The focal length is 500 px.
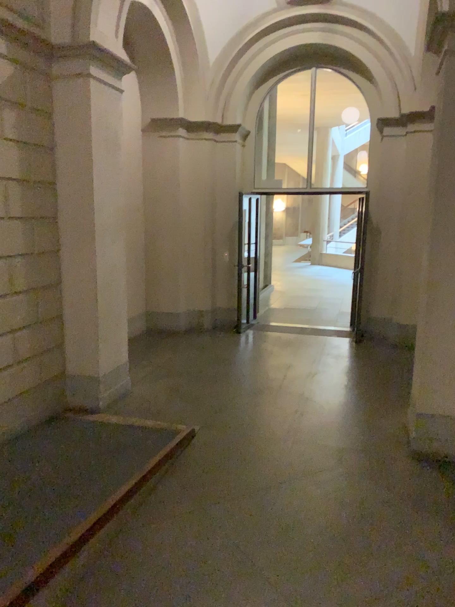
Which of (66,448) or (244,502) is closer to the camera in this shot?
(244,502)

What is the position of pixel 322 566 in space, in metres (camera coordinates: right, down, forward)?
(0.49, 1.37, 2.61)

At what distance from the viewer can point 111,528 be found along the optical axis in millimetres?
2842

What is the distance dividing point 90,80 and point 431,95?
2.72 metres

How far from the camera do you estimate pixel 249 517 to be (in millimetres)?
3014

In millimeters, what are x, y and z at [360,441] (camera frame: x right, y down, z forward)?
(1050, 1110, 4020)

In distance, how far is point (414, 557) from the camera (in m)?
2.68

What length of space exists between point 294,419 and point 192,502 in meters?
1.54

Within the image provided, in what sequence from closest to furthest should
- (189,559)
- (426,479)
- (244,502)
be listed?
(189,559) < (244,502) < (426,479)

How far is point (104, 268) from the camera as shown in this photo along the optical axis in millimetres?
4438

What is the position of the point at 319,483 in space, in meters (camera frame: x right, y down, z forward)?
(0.62, 1.22, 3.39)

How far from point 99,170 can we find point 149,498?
8.72 ft

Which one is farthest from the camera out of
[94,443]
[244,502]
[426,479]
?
[94,443]

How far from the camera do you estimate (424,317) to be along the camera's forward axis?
3.80 m

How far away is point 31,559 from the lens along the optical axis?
236 centimetres

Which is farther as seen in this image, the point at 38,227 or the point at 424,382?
the point at 38,227

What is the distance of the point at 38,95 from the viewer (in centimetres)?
396

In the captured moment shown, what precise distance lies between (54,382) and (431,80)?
3932 mm

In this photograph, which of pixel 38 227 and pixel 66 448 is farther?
pixel 38 227

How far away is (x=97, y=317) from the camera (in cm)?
441

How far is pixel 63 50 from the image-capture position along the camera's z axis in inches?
160

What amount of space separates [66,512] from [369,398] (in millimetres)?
3133

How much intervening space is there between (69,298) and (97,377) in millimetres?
740
